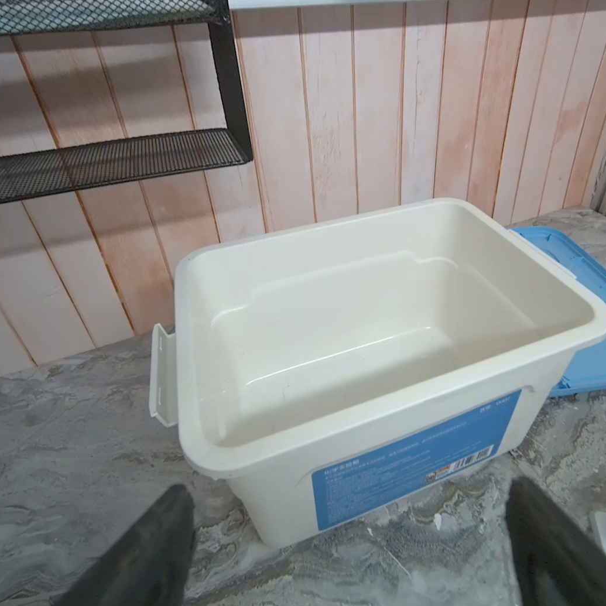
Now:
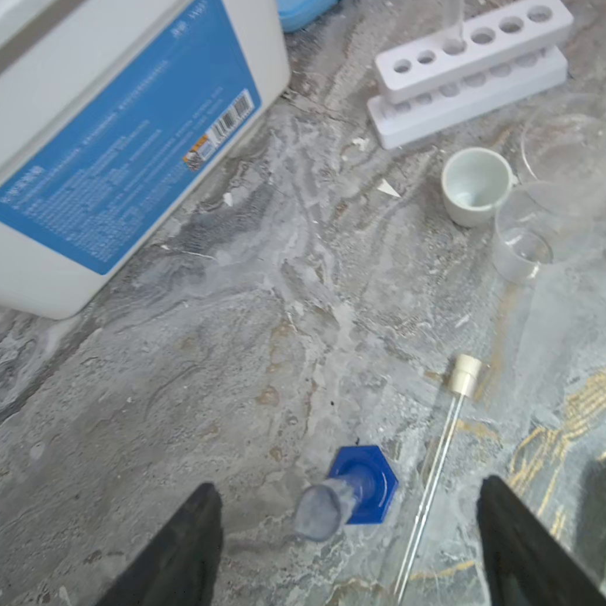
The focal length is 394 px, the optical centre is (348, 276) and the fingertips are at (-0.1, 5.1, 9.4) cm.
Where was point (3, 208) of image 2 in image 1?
[321, 476]
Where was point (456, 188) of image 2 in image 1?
out of view
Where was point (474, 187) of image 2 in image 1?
out of view
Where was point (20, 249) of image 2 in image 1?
[303, 500]
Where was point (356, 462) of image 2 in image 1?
out of view
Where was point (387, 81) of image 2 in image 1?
out of view
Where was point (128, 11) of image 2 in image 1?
[470, 398]
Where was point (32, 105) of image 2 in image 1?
[387, 431]
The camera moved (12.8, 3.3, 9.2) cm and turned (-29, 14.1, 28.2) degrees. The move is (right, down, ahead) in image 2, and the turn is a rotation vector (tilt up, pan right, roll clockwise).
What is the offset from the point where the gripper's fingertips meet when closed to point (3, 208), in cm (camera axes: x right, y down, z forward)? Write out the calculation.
Same point in image 1: (321, 476)
Lens distortion: small
Without the rotation = (321, 476) rotated by (29, -14.1, -28.2) degrees = (275, 283)
Disparity in x = 275 − 3 = 272 px
Pixels from centre = 275 − 348 = -73 px
Depth = (focal length × move right − pixels from centre × move ahead) ÷ disparity = (394 × 12.8 − (-73) × 9.2) ÷ 272 = (5043.2 − (-671.6)) ÷ 272 = 5714.8 ÷ 272 = 21.0 cm
Right of the camera ≈ -18.4 cm
Down from the camera ≈ -3.4 cm
From the fingertips = (right, down, depth) − fingertips = (-18.4, -3.4, 21.0) − (-0.1, 5.1, 9.4) = (-18.3, -8.5, 11.6) cm
Is that point where the fingertips would close? no
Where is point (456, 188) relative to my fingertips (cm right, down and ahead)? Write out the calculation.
Same point in image 1: out of view, so can't triangulate
Depth ≈ 27.9 cm
Right of the camera ≈ 7.7 cm
Down from the camera ≈ -5.8 cm
From the fingertips = (right, down, depth) − fingertips = (7.7, -5.8, 27.9) − (-0.1, 5.1, 9.4) = (7.8, -10.9, 18.5) cm
Is that point where the fingertips would close? no
